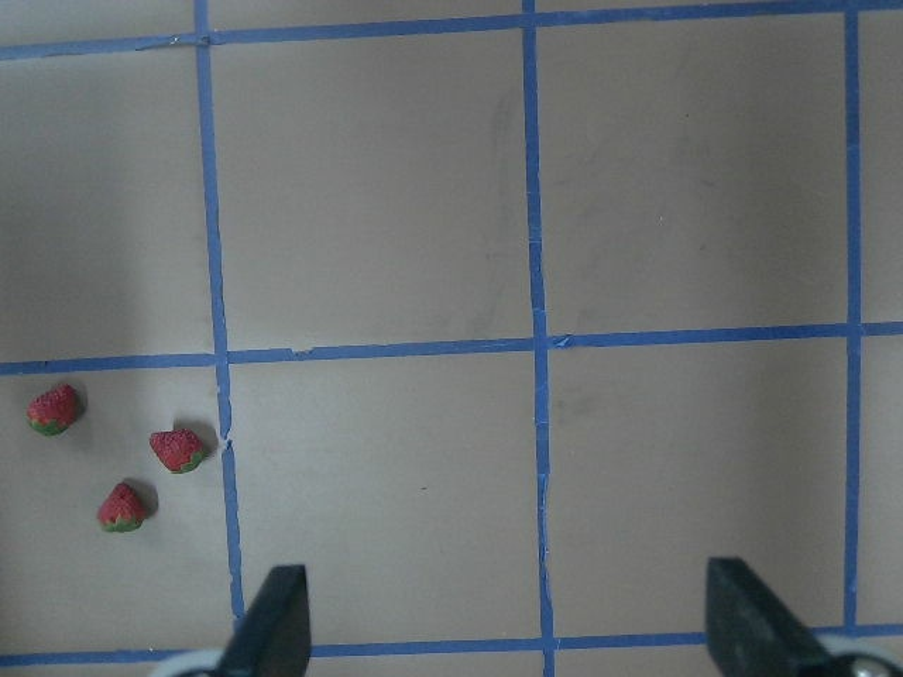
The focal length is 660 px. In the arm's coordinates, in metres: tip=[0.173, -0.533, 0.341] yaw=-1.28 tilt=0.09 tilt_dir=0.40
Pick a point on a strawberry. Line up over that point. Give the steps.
Strawberry: at (54, 409)
Where the gripper would land: (479, 410)
Error right in the picture ≈ -0.317 m
Error up in the picture ≈ 0.009 m
Picture right, in the arm's axes = (cos(yaw), sin(yaw)) = (cos(-1.28), sin(-1.28)) = (0.287, -0.958)
Picture up, in the arm's axes = (-sin(yaw), cos(yaw)) = (0.958, 0.287)
Move = error right × picture right + error up × picture up = -0.317 × (0.287, -0.958) + 0.009 × (0.958, 0.287) = (-0.082, 0.306) m
New position = tip + move = (0.173, -0.533) + (-0.082, 0.306) = (0.091, -0.227) m
Distance to move = √((-0.082)² + 0.306²) = 0.317 m
Lined up before the move (within 0.02 m)? 0.317 ≥ 0.02, so no
